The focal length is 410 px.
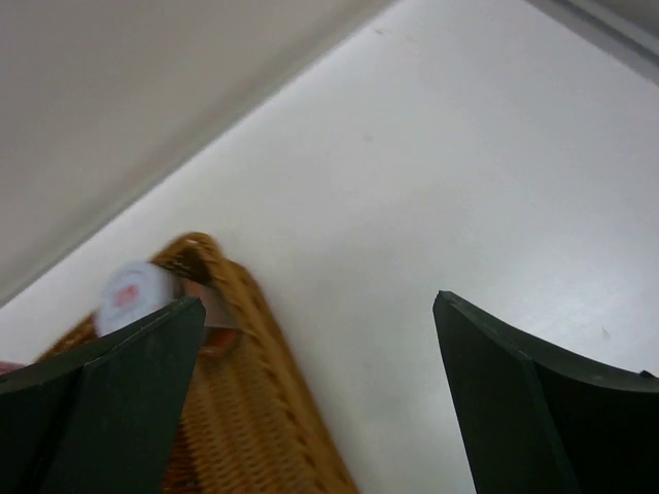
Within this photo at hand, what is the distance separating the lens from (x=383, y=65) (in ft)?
1.34

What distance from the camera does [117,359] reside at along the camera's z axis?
0.09 meters

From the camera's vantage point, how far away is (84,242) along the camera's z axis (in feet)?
1.69

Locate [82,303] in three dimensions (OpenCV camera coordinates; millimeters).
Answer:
(-291, 62, 470)

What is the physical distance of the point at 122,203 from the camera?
1.699 feet

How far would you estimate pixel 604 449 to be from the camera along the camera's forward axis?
57 mm

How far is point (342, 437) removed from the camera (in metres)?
0.28

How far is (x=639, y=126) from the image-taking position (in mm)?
279

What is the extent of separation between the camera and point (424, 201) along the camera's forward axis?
329 mm

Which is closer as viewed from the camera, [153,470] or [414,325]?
[153,470]

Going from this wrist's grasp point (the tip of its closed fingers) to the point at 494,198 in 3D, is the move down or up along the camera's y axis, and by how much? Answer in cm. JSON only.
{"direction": "up", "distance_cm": 5.9}

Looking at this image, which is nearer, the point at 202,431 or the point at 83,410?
the point at 83,410

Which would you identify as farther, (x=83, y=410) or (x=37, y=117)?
(x=37, y=117)

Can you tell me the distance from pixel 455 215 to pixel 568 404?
260mm

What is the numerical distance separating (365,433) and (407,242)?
14.5cm

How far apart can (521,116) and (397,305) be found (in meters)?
0.18

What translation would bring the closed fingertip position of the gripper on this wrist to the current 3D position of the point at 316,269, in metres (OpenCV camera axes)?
(-0.008, -0.003, 0.199)

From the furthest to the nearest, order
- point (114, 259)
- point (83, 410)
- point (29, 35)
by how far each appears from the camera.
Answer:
point (114, 259) → point (29, 35) → point (83, 410)

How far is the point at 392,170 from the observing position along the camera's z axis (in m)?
0.35

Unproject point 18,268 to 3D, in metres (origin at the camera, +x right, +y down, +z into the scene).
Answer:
(-0.437, 0.024, 0.558)

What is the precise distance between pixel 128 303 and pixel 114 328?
0.065 ft

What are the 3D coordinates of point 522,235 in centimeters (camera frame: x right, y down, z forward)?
(13.5, -1.1, 28.5)

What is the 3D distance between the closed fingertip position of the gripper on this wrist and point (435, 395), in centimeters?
16.2

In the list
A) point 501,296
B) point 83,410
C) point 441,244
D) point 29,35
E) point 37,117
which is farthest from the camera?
point 37,117

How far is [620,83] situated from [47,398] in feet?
1.24

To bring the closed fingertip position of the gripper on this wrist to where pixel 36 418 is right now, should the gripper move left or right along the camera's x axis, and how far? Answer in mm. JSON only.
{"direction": "left", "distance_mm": 44}

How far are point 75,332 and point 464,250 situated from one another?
1.131ft
